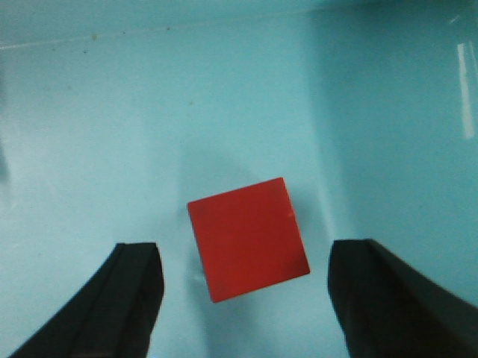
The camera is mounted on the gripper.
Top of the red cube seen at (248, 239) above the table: 4 cm
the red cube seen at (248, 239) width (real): 4 cm
